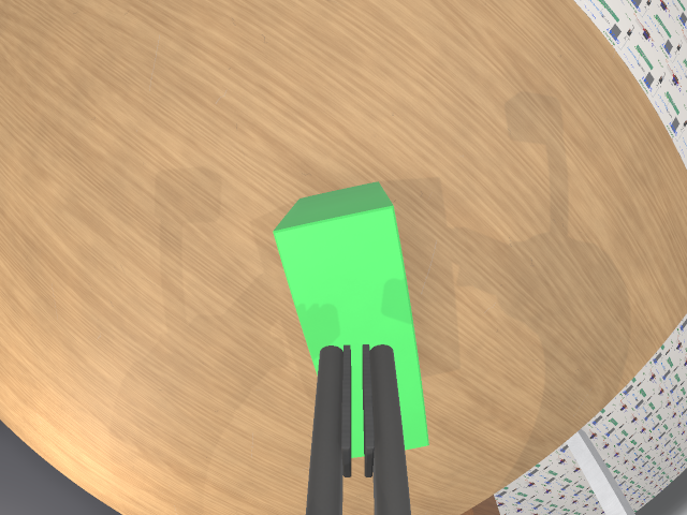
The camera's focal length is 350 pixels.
Seen from the camera, the spot at (x=461, y=248) lies at a depth of 261 mm.
From where the picture was taken, the block seen at (x=354, y=292) is about 173 mm away.
Between the spot at (x=469, y=94) and the spot at (x=394, y=252), the more distant from the lens is the spot at (x=469, y=94).
